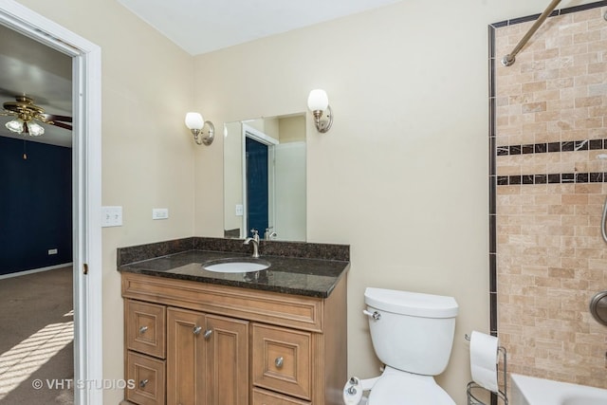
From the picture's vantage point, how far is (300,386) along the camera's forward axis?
1196 mm

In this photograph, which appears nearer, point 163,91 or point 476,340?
point 476,340

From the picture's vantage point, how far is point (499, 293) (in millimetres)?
1412

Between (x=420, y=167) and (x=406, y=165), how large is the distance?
0.08 metres

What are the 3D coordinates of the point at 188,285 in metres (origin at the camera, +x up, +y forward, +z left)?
(-0.45, 1.44, 0.63)

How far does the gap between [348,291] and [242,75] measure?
175 centimetres

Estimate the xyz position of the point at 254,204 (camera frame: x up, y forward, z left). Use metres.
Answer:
(-0.01, 2.01, 0.37)

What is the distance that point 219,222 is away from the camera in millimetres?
2113

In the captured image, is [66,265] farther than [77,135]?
Yes

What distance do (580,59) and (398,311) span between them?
1528mm

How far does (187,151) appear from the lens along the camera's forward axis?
7.01 feet

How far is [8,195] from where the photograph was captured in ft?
14.5

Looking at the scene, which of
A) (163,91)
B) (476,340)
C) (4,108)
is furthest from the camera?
(4,108)

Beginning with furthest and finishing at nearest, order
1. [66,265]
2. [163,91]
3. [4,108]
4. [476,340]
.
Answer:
[66,265] > [4,108] > [163,91] > [476,340]

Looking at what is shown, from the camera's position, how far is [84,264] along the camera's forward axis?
1.46 m

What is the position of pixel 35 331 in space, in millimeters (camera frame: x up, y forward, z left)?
(-1276, 2619, 2651)

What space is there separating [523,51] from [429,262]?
1.22 metres

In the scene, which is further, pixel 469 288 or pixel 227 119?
pixel 227 119

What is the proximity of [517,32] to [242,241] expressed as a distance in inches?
81.7

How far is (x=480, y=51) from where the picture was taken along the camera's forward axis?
1451 mm

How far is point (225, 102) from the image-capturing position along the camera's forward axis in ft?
6.82

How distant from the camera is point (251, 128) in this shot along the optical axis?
2006 millimetres

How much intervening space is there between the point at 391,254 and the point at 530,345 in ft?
2.63
